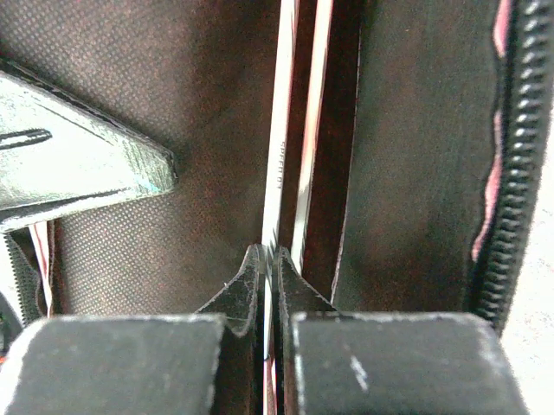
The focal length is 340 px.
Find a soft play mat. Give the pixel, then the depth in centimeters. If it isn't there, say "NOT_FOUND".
NOT_FOUND
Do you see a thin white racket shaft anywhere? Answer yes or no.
Yes.
